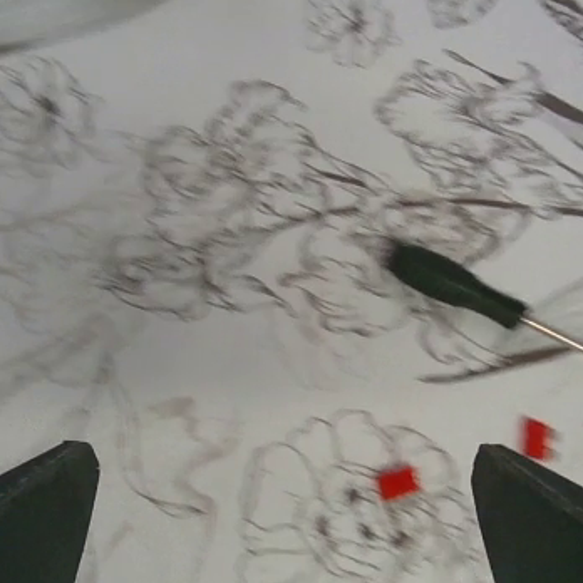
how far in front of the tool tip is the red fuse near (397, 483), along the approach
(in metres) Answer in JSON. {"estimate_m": 0.073}
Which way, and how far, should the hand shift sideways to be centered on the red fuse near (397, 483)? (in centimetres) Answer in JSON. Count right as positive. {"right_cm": 5.6}
